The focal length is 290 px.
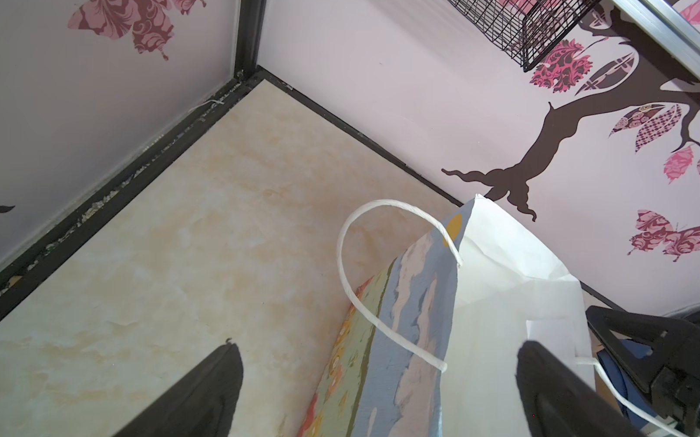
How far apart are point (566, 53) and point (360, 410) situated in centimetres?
52.9

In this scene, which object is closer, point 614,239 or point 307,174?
point 307,174

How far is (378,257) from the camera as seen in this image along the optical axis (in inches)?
19.82

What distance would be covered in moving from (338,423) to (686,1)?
609 millimetres

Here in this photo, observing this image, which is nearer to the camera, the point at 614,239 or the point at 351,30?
the point at 351,30

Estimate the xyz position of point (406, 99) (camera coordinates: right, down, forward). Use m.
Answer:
(0.113, -0.220, 0.552)

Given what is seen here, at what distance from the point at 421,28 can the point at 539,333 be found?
442 mm

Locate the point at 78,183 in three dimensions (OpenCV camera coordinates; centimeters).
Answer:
(-34.8, -4.4, 40.9)

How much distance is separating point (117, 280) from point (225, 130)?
0.820 ft

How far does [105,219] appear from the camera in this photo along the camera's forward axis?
1.280 ft

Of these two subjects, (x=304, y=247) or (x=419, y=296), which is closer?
(x=419, y=296)

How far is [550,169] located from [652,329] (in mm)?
377

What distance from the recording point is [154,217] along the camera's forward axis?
15.78 inches

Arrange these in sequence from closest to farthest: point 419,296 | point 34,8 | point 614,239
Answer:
point 419,296 → point 34,8 → point 614,239

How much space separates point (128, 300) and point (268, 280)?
0.490 ft

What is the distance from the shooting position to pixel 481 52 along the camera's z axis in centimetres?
44.8

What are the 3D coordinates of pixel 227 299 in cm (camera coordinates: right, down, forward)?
(-15.2, 9.4, 39.3)

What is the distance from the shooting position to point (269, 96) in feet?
1.850

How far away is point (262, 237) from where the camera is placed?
0.443m

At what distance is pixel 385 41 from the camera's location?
1.600ft

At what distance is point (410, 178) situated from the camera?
0.619 metres

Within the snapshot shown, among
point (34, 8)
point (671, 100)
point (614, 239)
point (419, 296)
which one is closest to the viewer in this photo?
point (419, 296)

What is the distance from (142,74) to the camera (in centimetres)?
39.6
